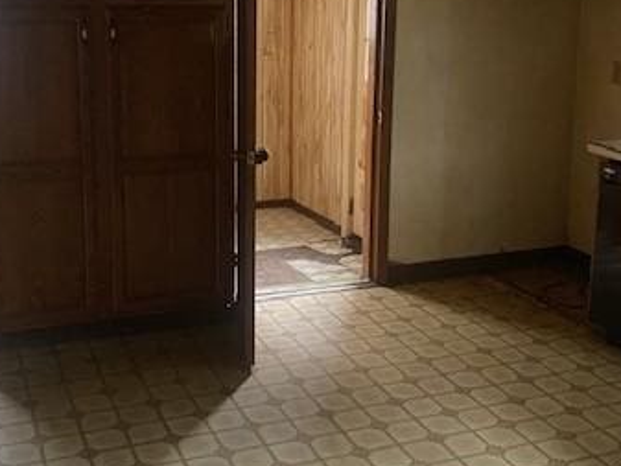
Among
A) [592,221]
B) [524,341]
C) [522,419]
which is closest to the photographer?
[522,419]

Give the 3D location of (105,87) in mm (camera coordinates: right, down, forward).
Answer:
(-898, -638, 3760)

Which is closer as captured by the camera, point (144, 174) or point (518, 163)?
point (144, 174)

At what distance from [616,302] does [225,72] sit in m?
2.03

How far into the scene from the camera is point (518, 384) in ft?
12.4

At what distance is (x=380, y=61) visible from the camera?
14.9 feet

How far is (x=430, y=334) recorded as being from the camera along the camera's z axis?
4.25m

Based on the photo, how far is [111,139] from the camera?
12.6ft

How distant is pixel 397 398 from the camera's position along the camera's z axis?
142 inches

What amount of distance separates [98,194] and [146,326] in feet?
2.35

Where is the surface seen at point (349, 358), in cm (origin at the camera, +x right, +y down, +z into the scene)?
(17, 55, 397)

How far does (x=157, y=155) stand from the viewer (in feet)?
12.9

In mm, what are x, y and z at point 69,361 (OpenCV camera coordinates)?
(-1063, 564, 3870)

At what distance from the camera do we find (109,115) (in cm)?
380

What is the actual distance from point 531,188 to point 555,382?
1.59 meters

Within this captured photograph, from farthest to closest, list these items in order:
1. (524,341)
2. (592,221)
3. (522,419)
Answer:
(592,221)
(524,341)
(522,419)

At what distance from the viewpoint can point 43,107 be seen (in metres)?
3.69

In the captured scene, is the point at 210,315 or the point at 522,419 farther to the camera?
the point at 210,315

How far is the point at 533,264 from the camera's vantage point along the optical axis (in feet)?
17.1

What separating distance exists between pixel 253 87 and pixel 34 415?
5.05 feet

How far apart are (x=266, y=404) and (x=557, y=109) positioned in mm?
2556

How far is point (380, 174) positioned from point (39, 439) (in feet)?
7.47

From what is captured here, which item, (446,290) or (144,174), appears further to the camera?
(446,290)
